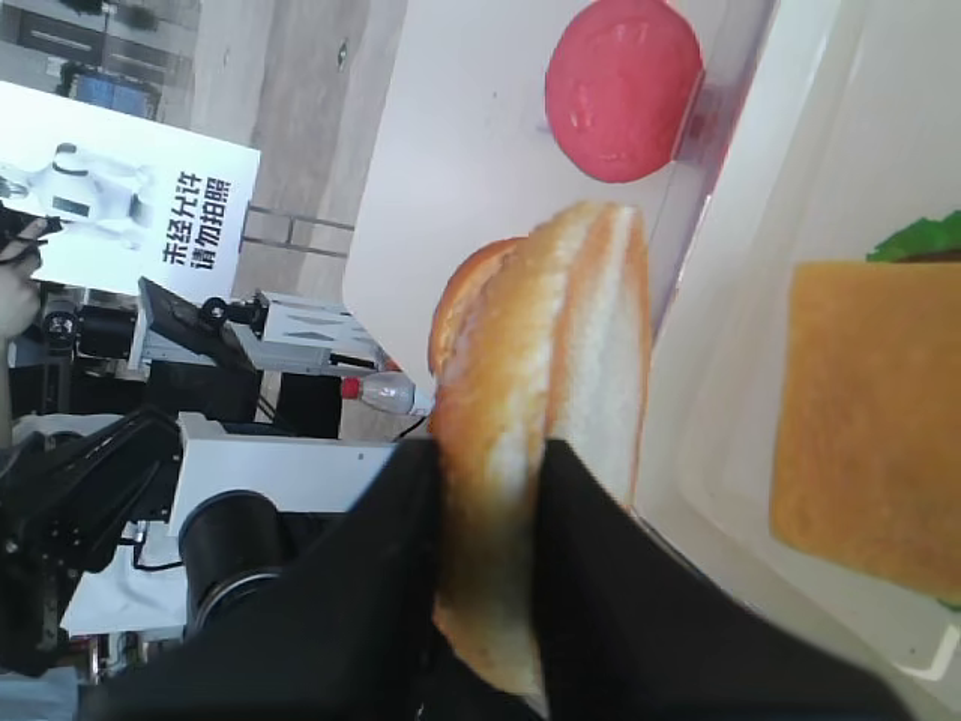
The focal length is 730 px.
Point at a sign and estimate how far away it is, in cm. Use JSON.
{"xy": [147, 196], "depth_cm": 263.6}
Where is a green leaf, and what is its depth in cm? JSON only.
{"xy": [925, 236], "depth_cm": 23.2}
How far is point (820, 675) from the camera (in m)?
0.057
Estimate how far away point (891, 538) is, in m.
0.203
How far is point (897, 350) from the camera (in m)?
0.207
